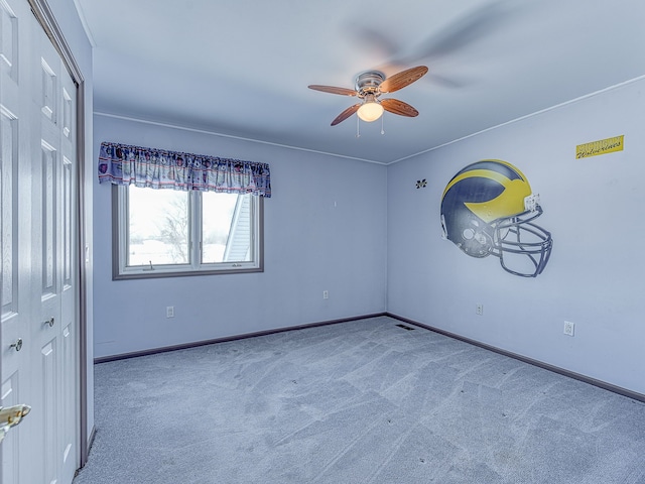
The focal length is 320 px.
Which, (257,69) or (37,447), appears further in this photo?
(257,69)

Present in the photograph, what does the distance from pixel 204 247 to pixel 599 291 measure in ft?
12.6

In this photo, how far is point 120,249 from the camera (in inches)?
128

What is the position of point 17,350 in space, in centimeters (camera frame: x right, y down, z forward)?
(-93, 33, 98)

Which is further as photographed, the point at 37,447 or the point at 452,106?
the point at 452,106

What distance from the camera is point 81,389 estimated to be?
66.8 inches

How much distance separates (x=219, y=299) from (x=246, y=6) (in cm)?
290

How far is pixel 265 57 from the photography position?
84.9 inches

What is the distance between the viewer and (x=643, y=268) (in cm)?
244

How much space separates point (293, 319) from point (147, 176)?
2.38 meters

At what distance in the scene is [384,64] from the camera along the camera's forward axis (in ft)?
7.27

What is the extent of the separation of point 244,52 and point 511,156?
2747mm

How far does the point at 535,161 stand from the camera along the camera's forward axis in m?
3.09

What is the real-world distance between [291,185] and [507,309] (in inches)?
113

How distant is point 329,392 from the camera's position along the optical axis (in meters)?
2.56

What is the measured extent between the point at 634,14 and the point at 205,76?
2651 millimetres

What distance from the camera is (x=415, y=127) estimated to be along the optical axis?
3400mm

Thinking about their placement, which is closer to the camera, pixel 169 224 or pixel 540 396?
pixel 540 396

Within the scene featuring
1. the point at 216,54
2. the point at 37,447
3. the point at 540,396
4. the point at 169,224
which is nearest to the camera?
the point at 37,447

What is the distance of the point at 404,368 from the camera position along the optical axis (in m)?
3.01

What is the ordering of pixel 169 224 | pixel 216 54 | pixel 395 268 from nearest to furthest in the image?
pixel 216 54, pixel 169 224, pixel 395 268

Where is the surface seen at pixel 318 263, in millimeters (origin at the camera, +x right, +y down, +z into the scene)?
(-49, 298, 4406)

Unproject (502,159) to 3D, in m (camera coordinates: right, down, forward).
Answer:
(1.89, -0.86, 3.37)
